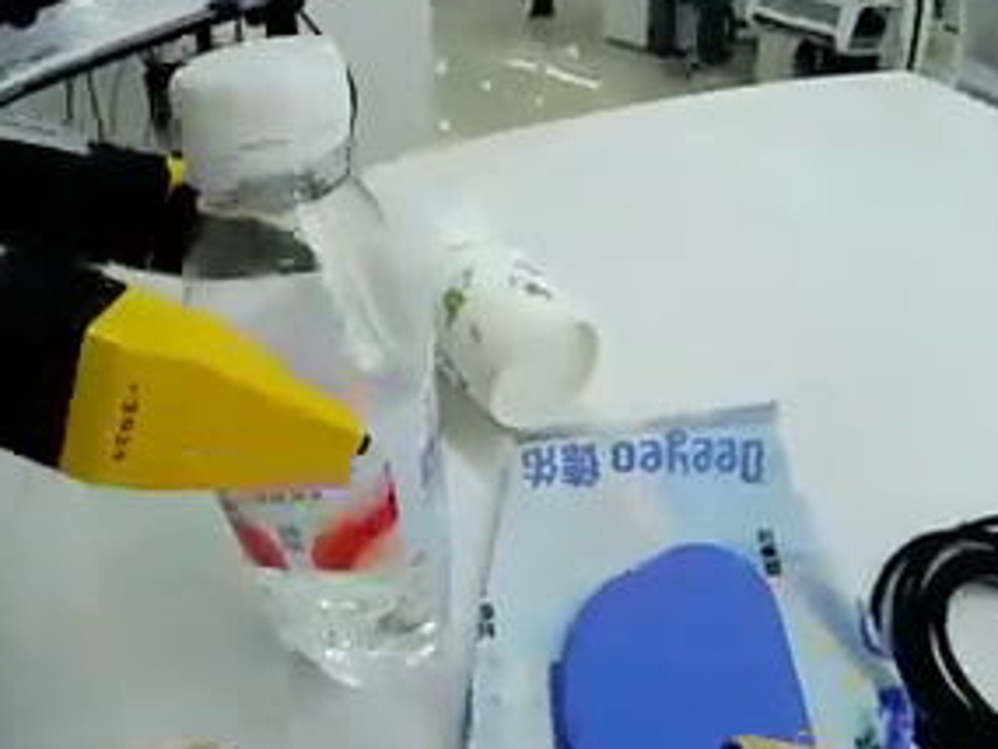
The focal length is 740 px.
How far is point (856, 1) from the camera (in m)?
2.082
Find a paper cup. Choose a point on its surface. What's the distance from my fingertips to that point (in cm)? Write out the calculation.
Where the fingertips would meet: pixel (535, 745), depth: about 12.8 cm
Paper cup: pixel (520, 348), depth: about 26.5 cm
Ahead = object depth - fingertip depth = 26.5 - 12.8 = 13.7 cm
Right of the fingertips: about 0.5 cm
Down from the fingertips: about -9.0 cm
Straight-line distance = sqrt(ahead^2 + right^2 + down^2) = sqrt(13.7^2 + 0.5^2 + (-9.0)^2) = 16.4 cm
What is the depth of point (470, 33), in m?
4.066
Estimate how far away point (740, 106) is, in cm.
63.2
